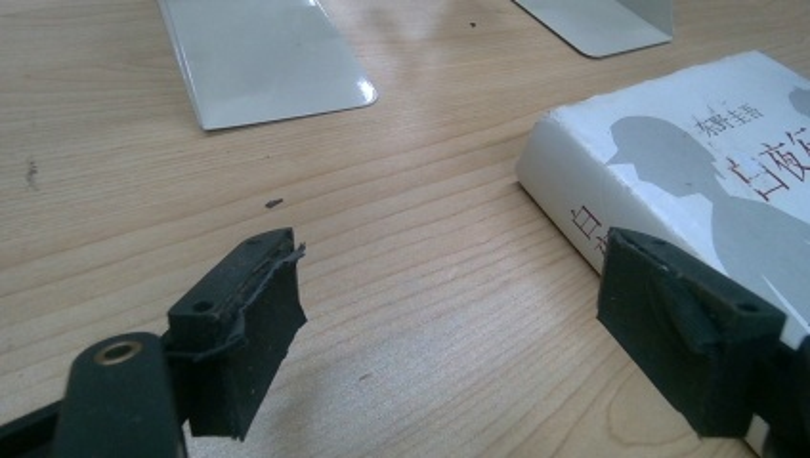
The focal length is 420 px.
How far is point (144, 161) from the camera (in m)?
0.167
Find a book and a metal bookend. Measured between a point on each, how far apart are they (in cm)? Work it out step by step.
Book: pixel (671, 159), depth ~ 14.8 cm
Metal bookend: pixel (272, 69), depth ~ 21.0 cm
Difference across the image ~ 17.3 cm
Depth difference = 21.0 - 14.8 = 6.2 cm
Total distance = sqrt(difference across the image**2 + depth difference**2) = sqrt(17.3**2 + 6.2**2) = 18.4 cm
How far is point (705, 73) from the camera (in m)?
0.188
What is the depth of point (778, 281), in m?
0.121
